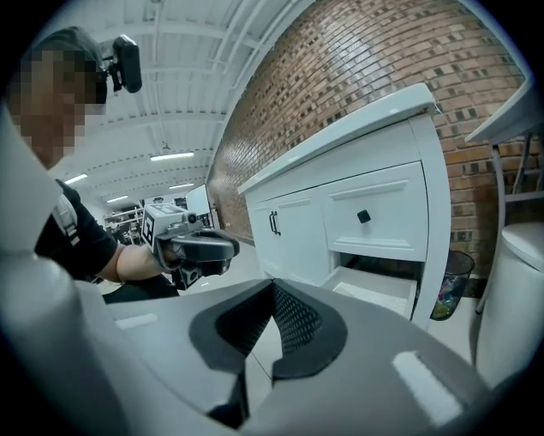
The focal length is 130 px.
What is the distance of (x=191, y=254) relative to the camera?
0.547ft

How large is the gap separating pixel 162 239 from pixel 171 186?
208.78 inches

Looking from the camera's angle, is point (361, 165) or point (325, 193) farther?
point (325, 193)

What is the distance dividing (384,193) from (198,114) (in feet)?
10.266

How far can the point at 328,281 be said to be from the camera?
0.383 meters

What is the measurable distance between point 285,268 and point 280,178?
47.9 cm

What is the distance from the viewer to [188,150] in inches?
120.03

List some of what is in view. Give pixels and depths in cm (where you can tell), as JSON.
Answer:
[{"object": "open drawer", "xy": [373, 288], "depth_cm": 31.8}, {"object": "small bin", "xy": [446, 287]}]

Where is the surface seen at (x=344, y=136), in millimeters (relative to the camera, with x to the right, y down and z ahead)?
(178, -200, 260)

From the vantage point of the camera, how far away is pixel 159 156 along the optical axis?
247.2 cm

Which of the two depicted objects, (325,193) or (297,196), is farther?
(297,196)

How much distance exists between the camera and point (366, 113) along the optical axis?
189 millimetres

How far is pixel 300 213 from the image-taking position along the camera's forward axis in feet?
1.664

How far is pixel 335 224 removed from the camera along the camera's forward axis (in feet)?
1.253

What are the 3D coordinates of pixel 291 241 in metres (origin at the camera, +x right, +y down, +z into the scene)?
(0.092, 0.110, 0.593)

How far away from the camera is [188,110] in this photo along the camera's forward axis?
1771mm

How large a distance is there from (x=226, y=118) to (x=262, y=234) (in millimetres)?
2566

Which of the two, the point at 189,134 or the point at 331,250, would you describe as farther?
the point at 189,134
